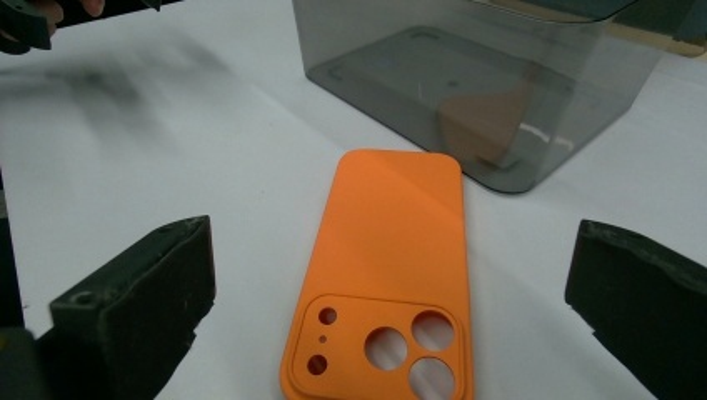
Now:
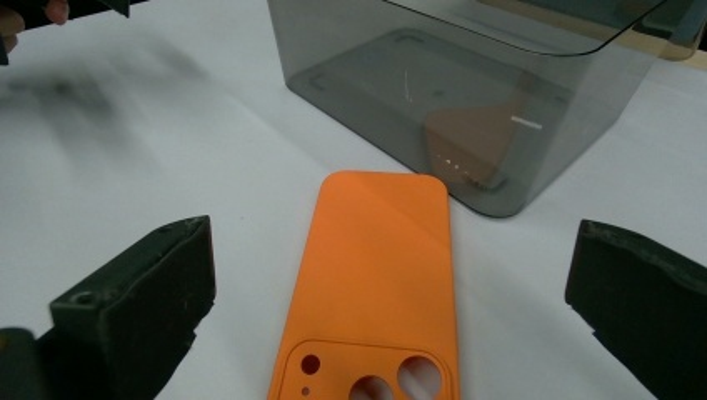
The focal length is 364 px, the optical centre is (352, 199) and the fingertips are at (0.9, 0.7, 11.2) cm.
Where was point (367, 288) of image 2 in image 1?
[382, 251]
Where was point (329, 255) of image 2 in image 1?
[346, 222]
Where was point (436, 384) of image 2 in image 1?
[448, 338]
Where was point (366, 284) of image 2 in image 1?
[381, 247]
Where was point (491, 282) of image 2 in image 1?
[503, 251]
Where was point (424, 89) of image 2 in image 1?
[438, 79]
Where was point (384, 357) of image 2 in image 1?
[398, 311]
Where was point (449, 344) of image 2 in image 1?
[461, 300]
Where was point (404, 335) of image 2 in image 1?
[418, 292]
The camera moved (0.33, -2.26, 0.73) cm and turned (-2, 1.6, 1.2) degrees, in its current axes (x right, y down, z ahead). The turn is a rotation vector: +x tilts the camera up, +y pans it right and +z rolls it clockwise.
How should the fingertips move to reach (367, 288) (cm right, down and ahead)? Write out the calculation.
Match in image 1: (382, 251)
Lens distortion: small
Without the rotation = (382, 251) rotated by (2, -1.6, -1.2) degrees = (373, 237)
Shift in y = 237 - 288 = -51 px
Pixels from centre = 237 - 199 = 38 px
Depth = (focal length * move down - pixels from centre * move ahead) / shift = (364 * (-2.26) - 38 * 0.73) / (-51) = (-822.64 - 27.74) / (-51) = -850.38 / (-51) = 16.7 cm
Right of the camera = (x - centre x) * depth / focal length = (367 - 352) * 16.7 / 364 = 0.7 cm
Down from the camera = (y - centre y) * depth / focal length = (288 - 199) * 16.7 / 364 = 4.1 cm
From the fingertips = (right, down, depth) - fingertips = (0.7, 4.1, 16.7) - (0.9, 0.7, 11.2) = (-0.2, 3.4, 5.5) cm
Between the fingers? no
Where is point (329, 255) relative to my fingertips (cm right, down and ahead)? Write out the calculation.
Match in image 1: (346, 222)
Lens distortion: small
Without the rotation = (346, 222) rotated by (2, -1.6, -1.2) degrees = (336, 210)
Shift in y = 210 - 255 = -45 px
Pixels from centre = 210 - 199 = 11 px
Depth = (focal length * move down - pixels from centre * move ahead) / shift = (364 * (-2.26) - 11 * 0.73) / (-45) = (-822.64 - 8.03) / (-45) = -830.67 / (-45) = 18.5 cm
Right of the camera = (x - centre x) * depth / focal length = (329 - 352) * 18.5 / 364 = -1.2 cm
Down from the camera = (y - centre y) * depth / focal length = (255 - 199) * 18.5 / 364 = 2.8 cm
From the fingertips = (right, down, depth) - fingertips = (-1.2, 2.8, 18.5) - (0.9, 0.7, 11.2) = (-2.1, 2.1, 7.3) cm
Between the fingers? no
